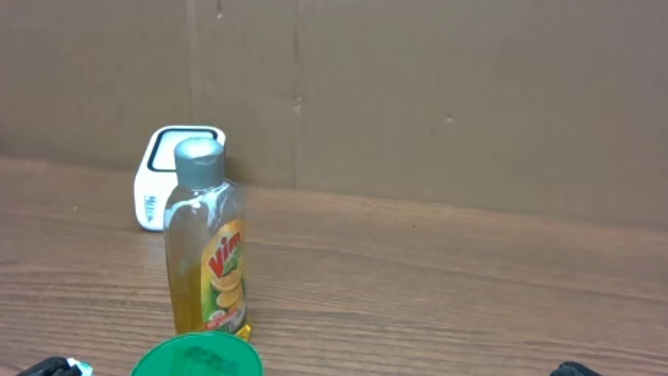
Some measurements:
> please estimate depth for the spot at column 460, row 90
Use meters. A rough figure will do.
Around 0.57 m
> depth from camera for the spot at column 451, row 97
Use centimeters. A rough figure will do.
Around 58 cm
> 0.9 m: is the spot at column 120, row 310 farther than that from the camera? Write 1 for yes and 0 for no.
0
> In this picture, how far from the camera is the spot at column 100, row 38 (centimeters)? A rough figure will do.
Around 63 cm
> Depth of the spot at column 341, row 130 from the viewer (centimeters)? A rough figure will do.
Around 62 cm
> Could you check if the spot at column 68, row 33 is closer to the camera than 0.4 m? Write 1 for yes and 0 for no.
0
